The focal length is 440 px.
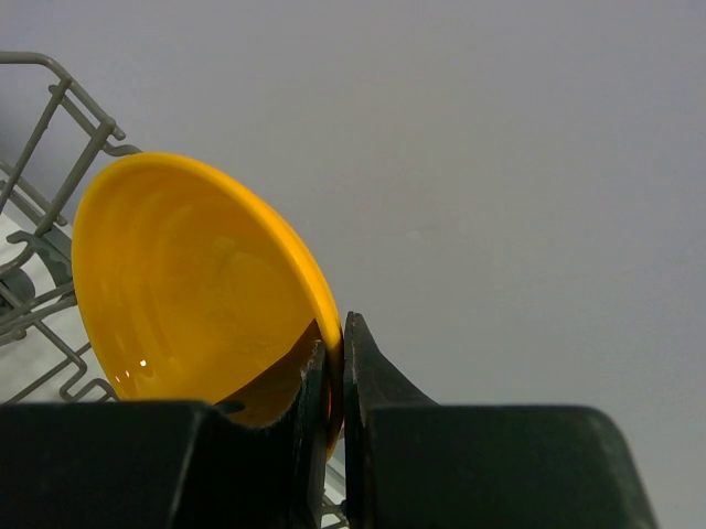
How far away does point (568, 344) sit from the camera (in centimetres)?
31.9

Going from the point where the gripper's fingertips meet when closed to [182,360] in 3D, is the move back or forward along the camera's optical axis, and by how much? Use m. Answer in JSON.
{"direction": "forward", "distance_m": 0.036}

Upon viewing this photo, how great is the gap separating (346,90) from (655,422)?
337 millimetres

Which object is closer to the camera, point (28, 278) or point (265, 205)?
point (265, 205)

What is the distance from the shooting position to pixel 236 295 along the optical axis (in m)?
0.176

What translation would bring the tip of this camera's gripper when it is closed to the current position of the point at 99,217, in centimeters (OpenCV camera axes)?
(-9.0, -3.8, 1.2)

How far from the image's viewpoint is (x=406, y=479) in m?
0.030

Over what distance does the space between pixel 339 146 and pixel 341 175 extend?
0.066 ft

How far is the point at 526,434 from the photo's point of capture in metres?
0.032

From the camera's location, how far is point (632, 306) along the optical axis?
0.295 meters

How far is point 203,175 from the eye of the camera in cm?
12.9

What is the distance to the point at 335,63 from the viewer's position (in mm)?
267

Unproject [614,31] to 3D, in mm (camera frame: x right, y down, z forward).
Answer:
(139, -126, 230)

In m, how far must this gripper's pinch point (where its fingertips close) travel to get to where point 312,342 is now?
0.034

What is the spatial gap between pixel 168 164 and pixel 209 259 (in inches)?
1.97

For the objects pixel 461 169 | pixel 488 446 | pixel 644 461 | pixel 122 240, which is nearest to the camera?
pixel 488 446

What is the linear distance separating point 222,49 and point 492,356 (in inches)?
11.43

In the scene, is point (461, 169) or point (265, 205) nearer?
point (265, 205)

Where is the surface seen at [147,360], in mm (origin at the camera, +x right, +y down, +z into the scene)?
(-89, 40, 185)

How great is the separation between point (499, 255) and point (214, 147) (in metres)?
0.214

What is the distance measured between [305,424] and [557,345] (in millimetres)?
298

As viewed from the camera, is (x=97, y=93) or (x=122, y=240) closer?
(x=122, y=240)

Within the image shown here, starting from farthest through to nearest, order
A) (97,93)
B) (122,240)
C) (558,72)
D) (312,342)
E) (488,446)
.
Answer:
(97,93), (558,72), (122,240), (312,342), (488,446)

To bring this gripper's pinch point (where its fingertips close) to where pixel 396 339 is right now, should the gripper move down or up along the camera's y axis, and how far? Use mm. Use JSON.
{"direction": "down", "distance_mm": 39}

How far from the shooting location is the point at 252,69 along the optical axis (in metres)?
0.280

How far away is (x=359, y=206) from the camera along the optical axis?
1.006ft

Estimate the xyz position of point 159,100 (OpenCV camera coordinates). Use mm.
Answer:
(-138, -117, 304)
